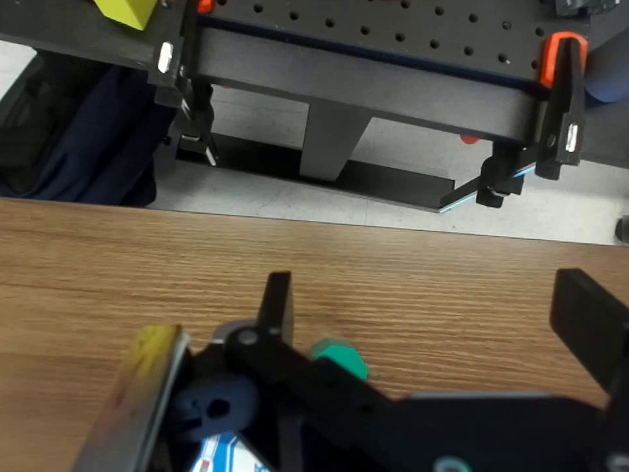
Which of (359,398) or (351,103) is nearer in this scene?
(359,398)

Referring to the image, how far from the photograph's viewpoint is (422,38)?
1.128 feet

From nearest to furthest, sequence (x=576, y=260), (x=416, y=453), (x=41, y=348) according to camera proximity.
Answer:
(x=416, y=453) < (x=41, y=348) < (x=576, y=260)

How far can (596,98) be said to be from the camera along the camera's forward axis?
1.161ft

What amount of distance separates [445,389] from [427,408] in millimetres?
289

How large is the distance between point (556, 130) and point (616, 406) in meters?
0.27

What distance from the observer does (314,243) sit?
1.177 feet

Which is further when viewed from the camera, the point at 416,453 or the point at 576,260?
the point at 576,260

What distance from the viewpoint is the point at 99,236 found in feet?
1.15

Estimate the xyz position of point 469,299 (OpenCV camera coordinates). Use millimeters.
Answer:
(119, 49, 362)

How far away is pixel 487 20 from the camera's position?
34.6 cm

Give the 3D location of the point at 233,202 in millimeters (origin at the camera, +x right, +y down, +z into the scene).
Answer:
(-185, -76, 1115)

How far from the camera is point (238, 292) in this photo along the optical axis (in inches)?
13.84

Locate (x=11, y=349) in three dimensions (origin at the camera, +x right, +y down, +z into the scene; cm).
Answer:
(-20.6, 7.7, 33.9)

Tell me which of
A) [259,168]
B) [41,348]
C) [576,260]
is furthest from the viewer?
[259,168]

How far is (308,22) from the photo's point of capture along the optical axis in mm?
342

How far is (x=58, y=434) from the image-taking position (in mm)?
335

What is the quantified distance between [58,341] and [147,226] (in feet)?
0.32

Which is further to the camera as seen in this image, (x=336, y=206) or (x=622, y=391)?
(x=336, y=206)

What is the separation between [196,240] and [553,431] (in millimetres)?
300

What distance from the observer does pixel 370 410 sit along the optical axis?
0.08 m

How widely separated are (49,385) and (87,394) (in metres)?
0.03

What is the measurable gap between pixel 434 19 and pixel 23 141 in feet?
2.34
